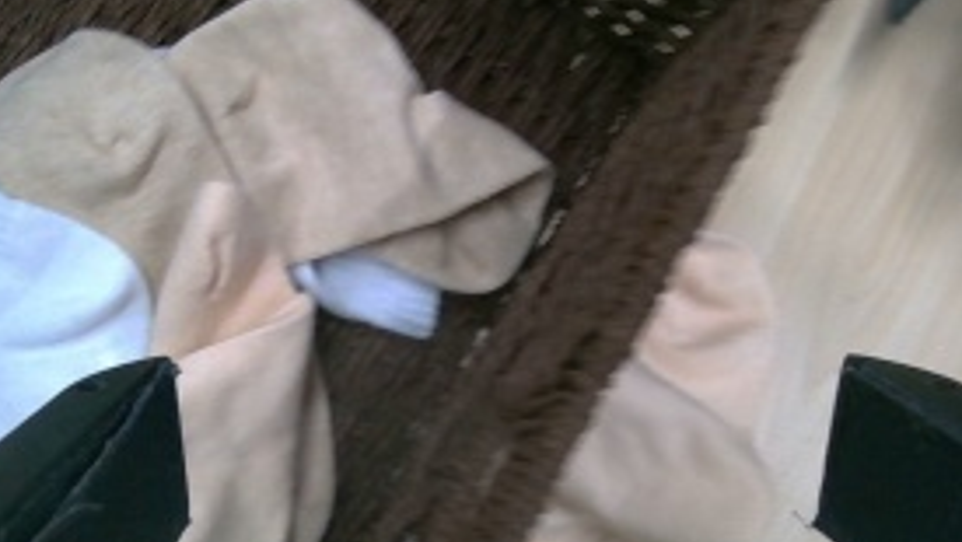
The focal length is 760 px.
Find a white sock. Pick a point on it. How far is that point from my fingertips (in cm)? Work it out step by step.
Where the fingertips would meet: pixel (495, 393), depth ≈ 11.4 cm
White sock: pixel (355, 284), depth ≈ 23.5 cm
Forward = object depth - fingertip depth = 23.5 - 11.4 = 12.1 cm
Right of the fingertips ≈ -3.3 cm
Down from the fingertips ≈ -2.5 cm
Straight-line distance = sqrt(forward^2 + right^2 + down^2) = sqrt(12.1^2 + (-3.3)^2 + (-2.5)^2) = 12.8 cm
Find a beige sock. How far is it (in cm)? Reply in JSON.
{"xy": [662, 480], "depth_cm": 22.9}
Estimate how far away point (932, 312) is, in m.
0.287
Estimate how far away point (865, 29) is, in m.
0.303
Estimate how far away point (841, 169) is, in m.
0.291
